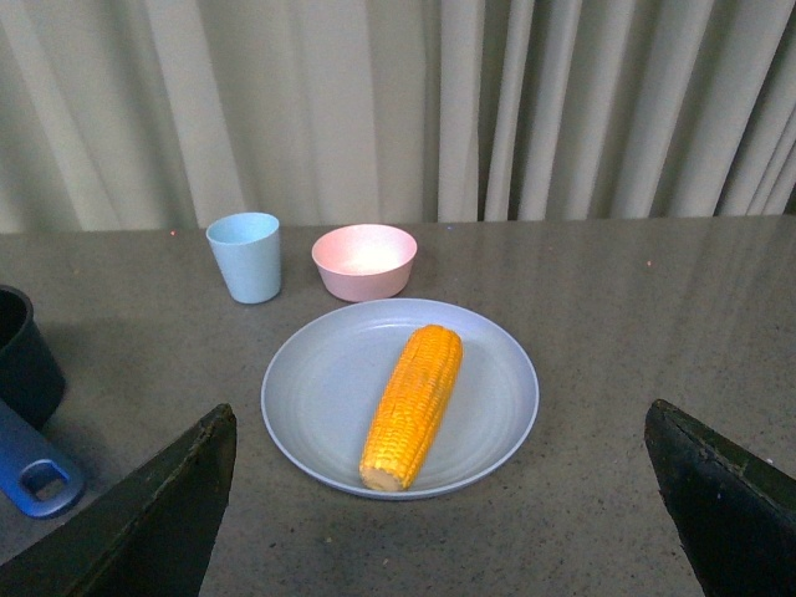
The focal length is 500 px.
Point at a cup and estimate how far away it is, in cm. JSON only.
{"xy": [246, 256], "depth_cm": 50.5}
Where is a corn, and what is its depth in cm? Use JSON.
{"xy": [413, 404], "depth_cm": 35.4}
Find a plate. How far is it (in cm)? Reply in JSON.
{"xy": [325, 373], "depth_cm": 44.0}
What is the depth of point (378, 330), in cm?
48.4
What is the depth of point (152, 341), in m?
0.497
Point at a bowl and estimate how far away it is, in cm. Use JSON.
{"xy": [363, 261], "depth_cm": 59.9}
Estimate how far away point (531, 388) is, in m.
0.392
